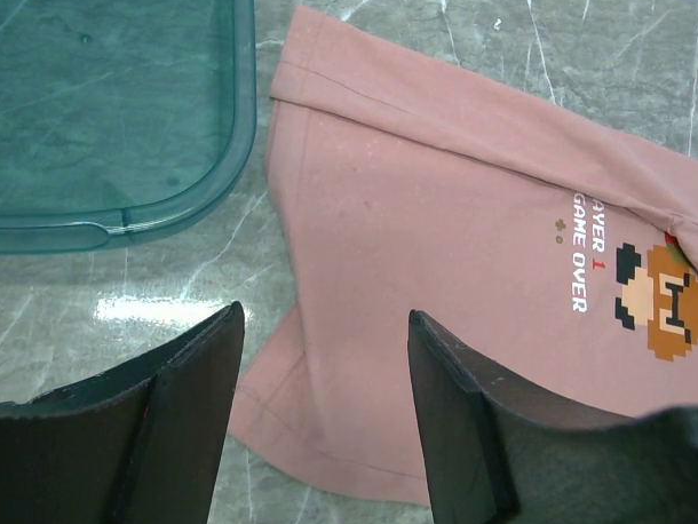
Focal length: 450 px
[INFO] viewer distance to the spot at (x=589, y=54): 47.3 cm.
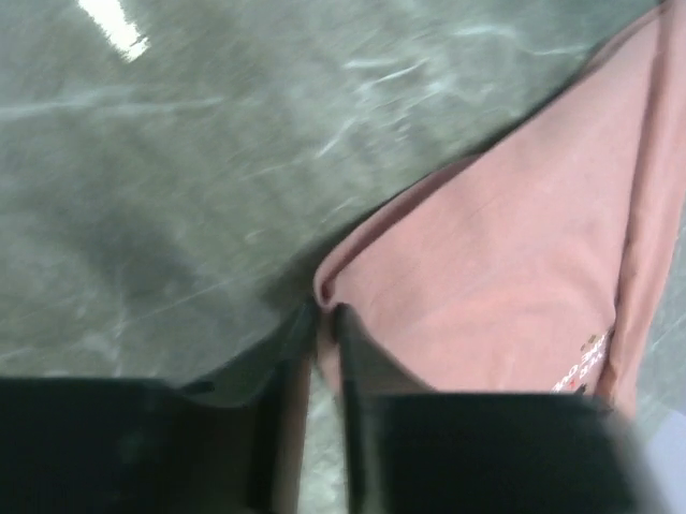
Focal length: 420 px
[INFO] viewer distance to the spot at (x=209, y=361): 16.6 cm.
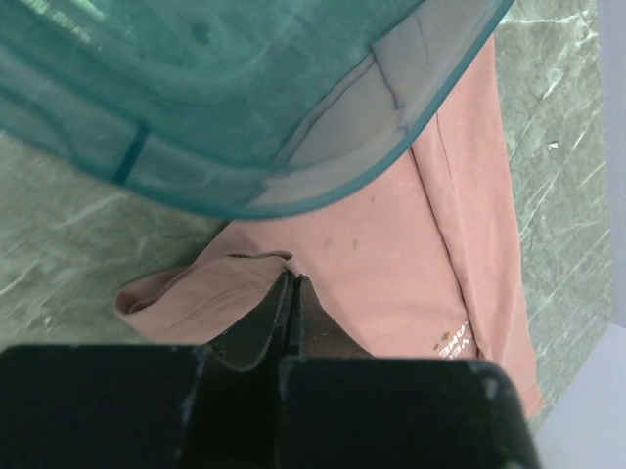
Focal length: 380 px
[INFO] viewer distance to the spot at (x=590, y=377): 76.2 cm.
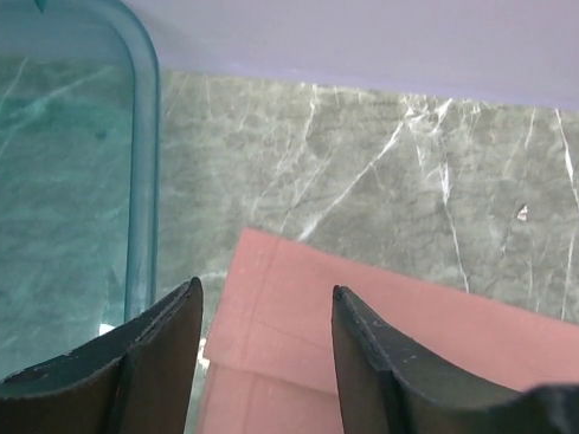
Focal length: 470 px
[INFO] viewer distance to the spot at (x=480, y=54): 33.1 cm.
